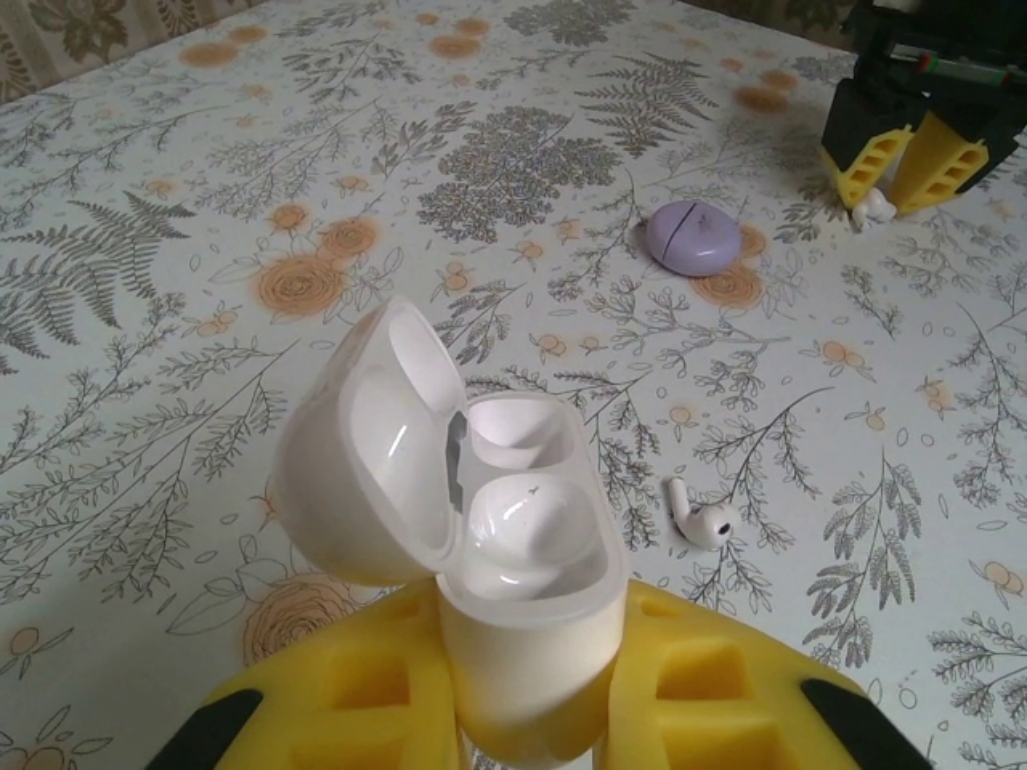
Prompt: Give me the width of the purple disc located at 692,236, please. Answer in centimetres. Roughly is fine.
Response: About 5 cm.

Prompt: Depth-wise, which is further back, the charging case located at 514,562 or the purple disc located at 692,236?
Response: The purple disc.

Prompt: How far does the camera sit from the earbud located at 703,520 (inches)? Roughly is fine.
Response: About 9 in.

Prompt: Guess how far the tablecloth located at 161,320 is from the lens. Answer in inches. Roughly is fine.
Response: About 11 in.

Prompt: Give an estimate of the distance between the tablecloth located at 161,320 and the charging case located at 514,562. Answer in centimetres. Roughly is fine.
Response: About 28 cm.

